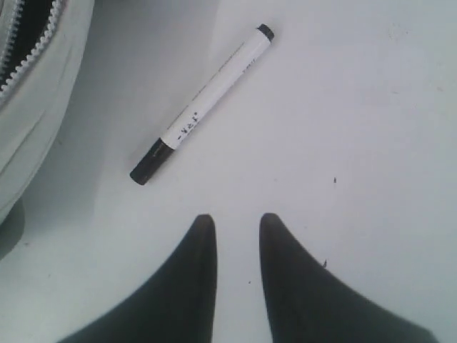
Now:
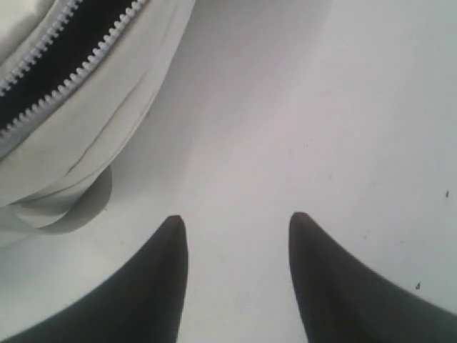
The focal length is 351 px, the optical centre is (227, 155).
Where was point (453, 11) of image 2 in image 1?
[320, 26]
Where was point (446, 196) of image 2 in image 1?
[336, 182]
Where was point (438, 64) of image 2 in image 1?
[314, 72]
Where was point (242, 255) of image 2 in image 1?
hidden
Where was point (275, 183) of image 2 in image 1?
[193, 190]
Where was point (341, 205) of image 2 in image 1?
[252, 202]
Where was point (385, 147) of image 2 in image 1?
[281, 147]
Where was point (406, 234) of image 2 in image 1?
[309, 220]
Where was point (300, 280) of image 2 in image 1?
on the gripper
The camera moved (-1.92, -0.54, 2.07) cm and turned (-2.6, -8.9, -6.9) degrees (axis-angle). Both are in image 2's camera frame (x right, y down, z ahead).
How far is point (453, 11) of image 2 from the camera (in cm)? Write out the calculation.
Match in image 1: (320, 26)
Lens distortion: small
Without the rotation = (320, 26) rotated by (2.6, 8.9, 6.9) degrees = (401, 16)
Parallax in x = 401 - 453 = -52 px
Pixels from centre = 401 - 227 = 174 px
Depth = (focal length × move right - pixels from centre × move ahead) / parallax = (351 × (-1.92) - 174 × 2.07) / (-52) = (-673.92 - 360.18) / (-52) = -1034.1 / (-52) = 19.9 cm
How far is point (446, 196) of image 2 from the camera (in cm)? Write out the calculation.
Match in image 1: (336, 182)
Lens distortion: small
Without the rotation = (336, 182) rotated by (2.6, 8.9, 6.9) degrees = (395, 184)
Parallax in x = 395 - 446 = -51 px
Pixels from centre = 395 - 227 = 168 px
Depth = (focal length × move right - pixels from centre × move ahead) / parallax = (351 × (-1.92) - 168 × 2.07) / (-51) = (-673.92 - 347.76) / (-51) = -1021.68 / (-51) = 20.0 cm
